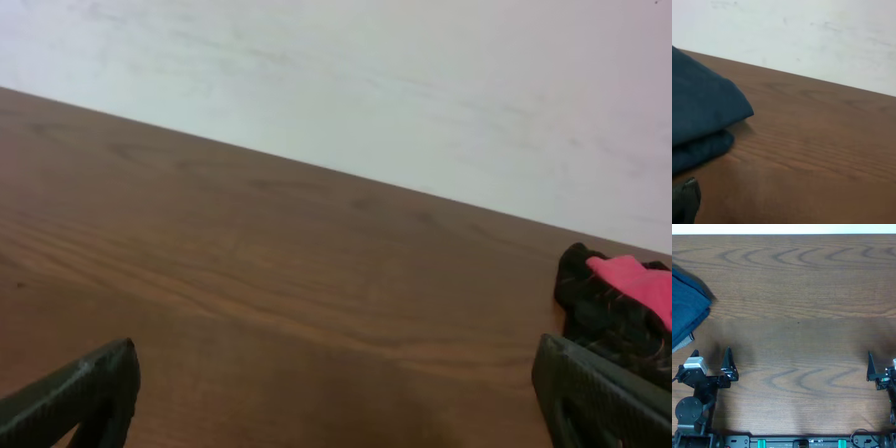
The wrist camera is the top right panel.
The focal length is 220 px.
The white wall at (871, 34) sits 546 mm from the camera.
In this image, the depth of the spot at (672, 58) is roughly 341 mm.
A string stretched from the white wall at (871, 34) to the spot at (672, 58) would measure 457 mm.
Ranking the spot at (709, 84) and the spot at (849, 158) by depth, the farther comes out as the spot at (849, 158).
The spot at (872, 114) appears at a camera distance of 505 mm.
Measured from the camera, the spot at (725, 173) is 295 mm away.
